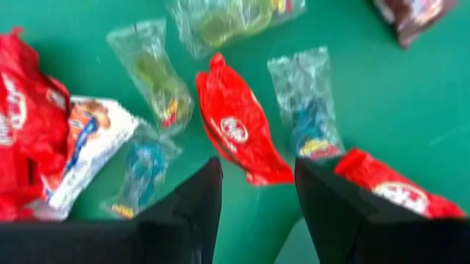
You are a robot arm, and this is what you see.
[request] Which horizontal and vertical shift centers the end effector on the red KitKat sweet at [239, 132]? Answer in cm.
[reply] Left by 0.8 cm, then up by 0.5 cm.
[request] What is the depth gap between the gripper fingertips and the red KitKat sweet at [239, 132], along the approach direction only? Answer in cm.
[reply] 3.8 cm.
